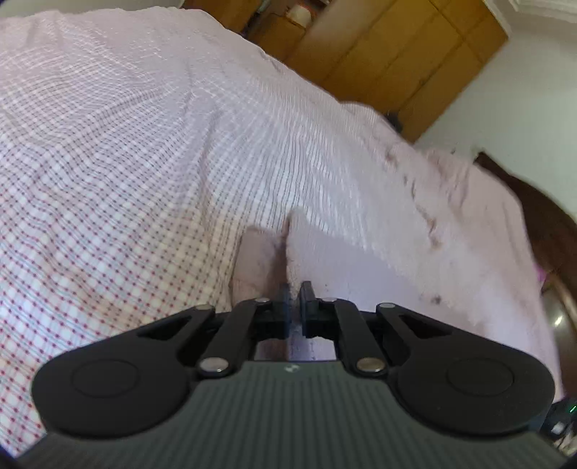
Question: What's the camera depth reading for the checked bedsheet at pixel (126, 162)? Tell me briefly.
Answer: The checked bedsheet at pixel (126, 162) sits about 17.3 centimeters away.

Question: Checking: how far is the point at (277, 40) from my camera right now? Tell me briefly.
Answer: The point at (277, 40) sits about 228.8 centimeters away.

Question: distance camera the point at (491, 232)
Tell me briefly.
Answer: I'd estimate 106.0 centimeters.

